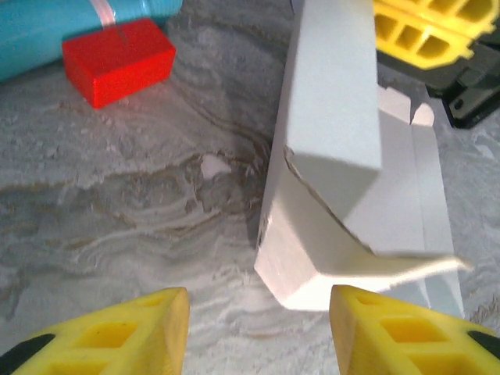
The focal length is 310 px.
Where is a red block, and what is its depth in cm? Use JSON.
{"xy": [113, 62], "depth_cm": 17.7}
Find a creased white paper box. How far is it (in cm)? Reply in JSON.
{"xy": [351, 166], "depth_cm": 8.5}
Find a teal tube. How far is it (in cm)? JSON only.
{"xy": [35, 26], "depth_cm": 16.3}
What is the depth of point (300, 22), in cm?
10.9
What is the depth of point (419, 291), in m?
0.247
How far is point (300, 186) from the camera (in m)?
0.093
